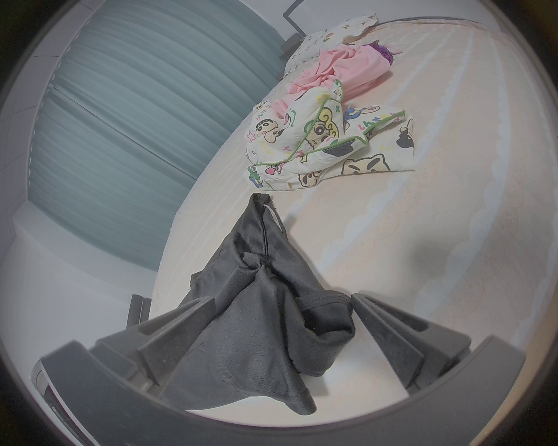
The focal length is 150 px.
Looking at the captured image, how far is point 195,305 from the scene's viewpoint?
0.243ft

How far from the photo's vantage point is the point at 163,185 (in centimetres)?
133.6

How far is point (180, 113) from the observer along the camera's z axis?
1037mm

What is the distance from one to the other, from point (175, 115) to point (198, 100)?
10.15 inches

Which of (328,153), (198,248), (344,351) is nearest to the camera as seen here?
(344,351)

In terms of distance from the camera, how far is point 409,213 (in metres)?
0.091

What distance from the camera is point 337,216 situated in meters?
0.137

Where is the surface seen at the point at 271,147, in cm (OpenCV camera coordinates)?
(-1.0, -10.5, 19.4)

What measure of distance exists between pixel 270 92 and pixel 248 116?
0.244m

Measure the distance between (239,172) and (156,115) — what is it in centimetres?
143.5

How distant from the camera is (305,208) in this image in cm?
17.1

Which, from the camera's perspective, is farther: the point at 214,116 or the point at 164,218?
the point at 164,218

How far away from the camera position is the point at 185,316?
6.0cm

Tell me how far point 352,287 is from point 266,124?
0.278 m

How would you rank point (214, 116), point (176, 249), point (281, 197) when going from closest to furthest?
point (281, 197) → point (176, 249) → point (214, 116)

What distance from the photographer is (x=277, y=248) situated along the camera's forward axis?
15.4 cm

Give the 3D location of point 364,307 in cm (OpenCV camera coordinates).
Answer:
(4.9, 4.8, 7.2)

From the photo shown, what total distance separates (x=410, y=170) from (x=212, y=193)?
54.1cm

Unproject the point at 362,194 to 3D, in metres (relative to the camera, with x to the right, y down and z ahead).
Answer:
(0.078, -0.028, 0.128)

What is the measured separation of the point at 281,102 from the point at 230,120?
135.0 cm

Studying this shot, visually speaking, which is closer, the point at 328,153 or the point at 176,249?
the point at 328,153

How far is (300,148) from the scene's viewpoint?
0.160m
